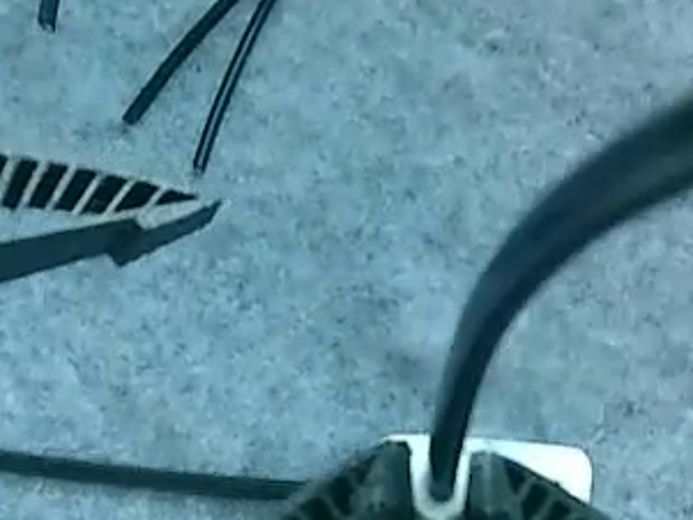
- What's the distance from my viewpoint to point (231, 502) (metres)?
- Around 0.261 m.
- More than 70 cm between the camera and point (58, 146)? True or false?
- False.
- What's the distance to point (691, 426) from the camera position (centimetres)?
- Around 24.0 cm.
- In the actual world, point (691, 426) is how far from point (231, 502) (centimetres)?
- Around 11.4 cm.
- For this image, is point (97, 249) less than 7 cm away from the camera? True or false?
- False.
